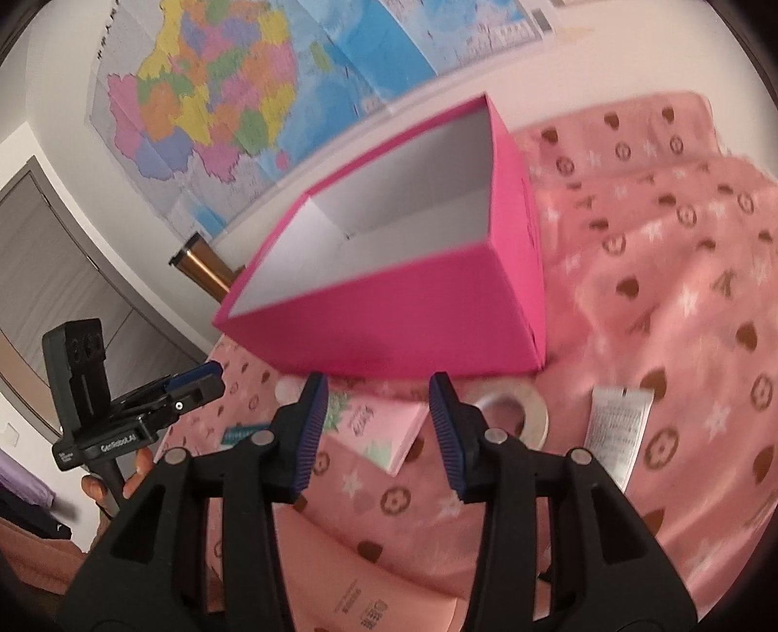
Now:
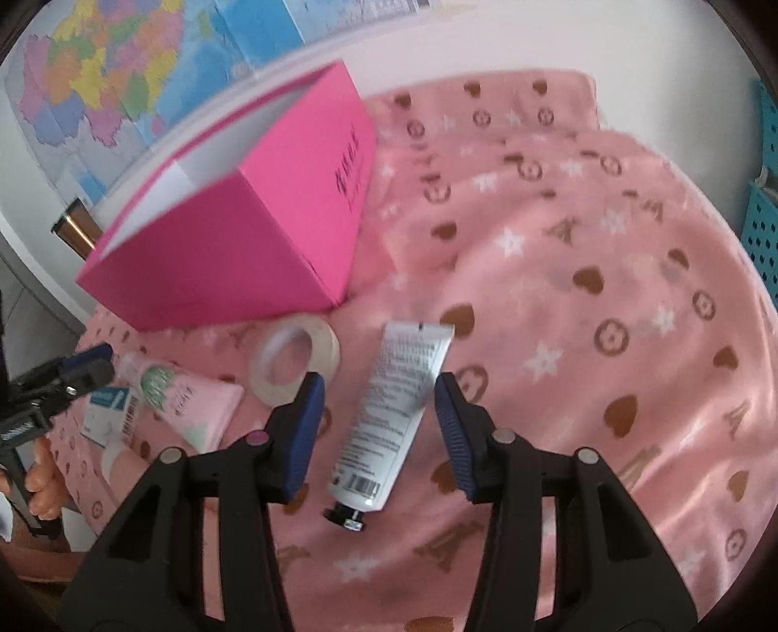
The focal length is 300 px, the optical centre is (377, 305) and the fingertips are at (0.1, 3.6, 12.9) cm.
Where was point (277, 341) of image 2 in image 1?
[480, 406]
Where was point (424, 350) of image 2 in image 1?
[633, 417]
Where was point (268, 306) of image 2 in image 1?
[462, 366]
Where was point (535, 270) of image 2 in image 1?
[709, 329]
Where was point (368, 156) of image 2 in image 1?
[532, 199]
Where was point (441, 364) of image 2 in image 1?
[644, 429]
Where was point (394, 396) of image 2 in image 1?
[612, 463]
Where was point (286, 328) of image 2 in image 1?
[490, 393]
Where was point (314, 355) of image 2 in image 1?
[527, 422]
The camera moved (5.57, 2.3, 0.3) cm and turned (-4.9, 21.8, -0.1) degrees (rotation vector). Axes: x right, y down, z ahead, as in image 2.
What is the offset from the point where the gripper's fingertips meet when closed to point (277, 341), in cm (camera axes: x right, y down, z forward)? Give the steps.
Match in image 1: (480, 406)
Lens distortion: too large to triangulate
Estimated depth ≈ 17.7 cm
Right of the camera ≈ -6.1 cm
Down from the camera ≈ 2.2 cm
Offset = (right, down, depth) − fingertips = (-6.1, 2.2, 17.7) − (0.1, 3.6, 12.9) = (-6.2, -1.4, 4.8) cm
Is that point where the fingertips would close? no
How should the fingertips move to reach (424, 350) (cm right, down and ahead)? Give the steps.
Match in image 1: (633, 417)
Lens distortion: too large to triangulate
Estimated depth ≈ 13.8 cm
Right of the camera = (x − centre x) × depth ÷ focal length = (424 − 377) × 13.8 ÷ 300 = 2.2 cm
Down from the camera = (y − centre y) × depth ÷ focal length = (350 − 305) × 13.8 ÷ 300 = 2.1 cm
Offset = (right, down, depth) − fingertips = (2.2, 2.1, 13.8) − (0.1, 3.6, 12.9) = (2.1, -1.5, 0.9) cm
Is that point where the fingertips would close? maybe
